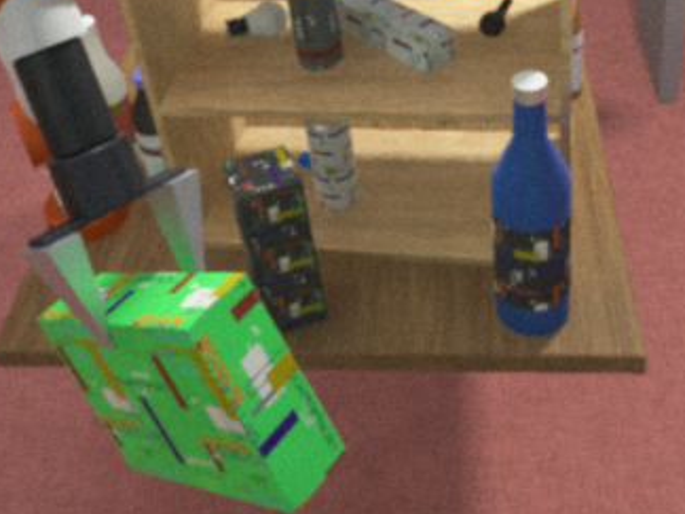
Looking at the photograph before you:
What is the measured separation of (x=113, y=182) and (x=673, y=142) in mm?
2008

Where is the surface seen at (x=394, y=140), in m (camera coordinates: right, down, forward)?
(0.069, -0.157, 1.315)

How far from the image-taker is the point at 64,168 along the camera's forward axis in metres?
0.682

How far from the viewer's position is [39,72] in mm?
664

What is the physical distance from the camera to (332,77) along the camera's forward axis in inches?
42.39

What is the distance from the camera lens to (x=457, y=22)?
3.692ft

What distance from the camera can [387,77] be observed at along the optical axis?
1.064 metres

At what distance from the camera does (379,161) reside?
50.68 inches

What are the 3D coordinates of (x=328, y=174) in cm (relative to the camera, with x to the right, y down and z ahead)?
(-1.6, -10.1, 118.2)

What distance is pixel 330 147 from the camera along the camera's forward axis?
1.152 m

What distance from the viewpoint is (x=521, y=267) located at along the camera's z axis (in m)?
1.006

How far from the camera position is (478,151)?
1279mm

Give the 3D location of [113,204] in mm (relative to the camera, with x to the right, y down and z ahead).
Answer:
(-163, -38, 691)

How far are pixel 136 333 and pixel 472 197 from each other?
24.49 inches
